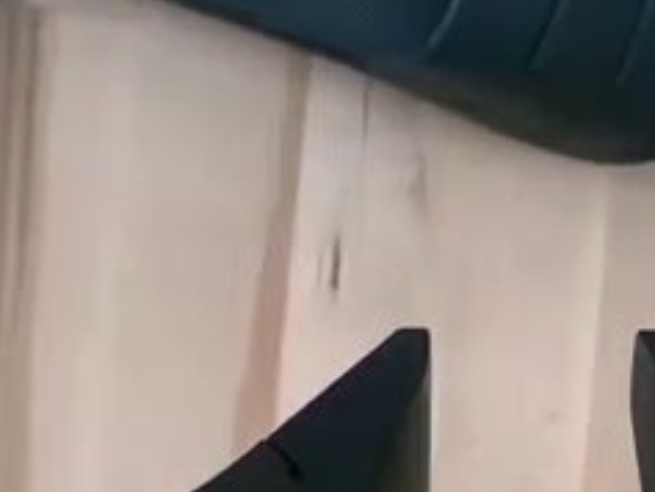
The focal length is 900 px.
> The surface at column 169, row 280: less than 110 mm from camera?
no
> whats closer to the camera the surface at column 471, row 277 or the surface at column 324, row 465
the surface at column 324, row 465
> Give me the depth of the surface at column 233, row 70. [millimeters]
247 mm
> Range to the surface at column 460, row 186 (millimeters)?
253 mm
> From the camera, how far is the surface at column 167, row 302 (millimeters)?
249 mm
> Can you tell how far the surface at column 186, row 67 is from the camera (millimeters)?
246 mm
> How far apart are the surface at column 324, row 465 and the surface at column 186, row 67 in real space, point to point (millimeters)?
190 mm
